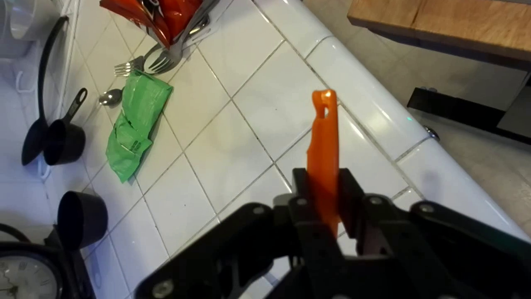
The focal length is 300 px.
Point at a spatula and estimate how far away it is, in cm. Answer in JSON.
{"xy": [323, 133], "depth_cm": 15.8}
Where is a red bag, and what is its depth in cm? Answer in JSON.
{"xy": [166, 18], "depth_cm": 44.0}
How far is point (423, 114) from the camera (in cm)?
104.5
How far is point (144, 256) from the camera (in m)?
0.483
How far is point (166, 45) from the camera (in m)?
0.437
